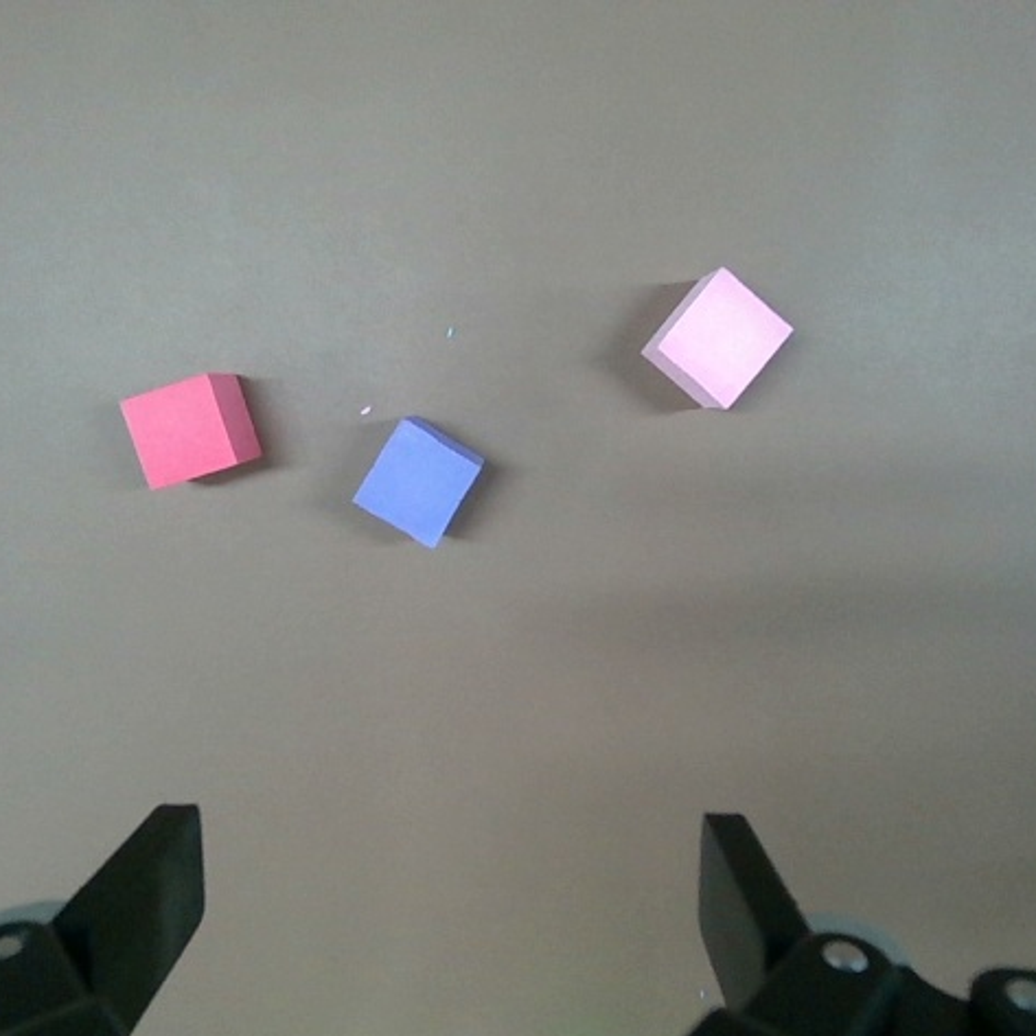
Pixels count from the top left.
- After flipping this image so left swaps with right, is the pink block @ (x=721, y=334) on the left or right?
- Left.
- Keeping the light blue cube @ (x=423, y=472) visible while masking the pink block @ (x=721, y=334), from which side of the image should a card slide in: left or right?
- Right.
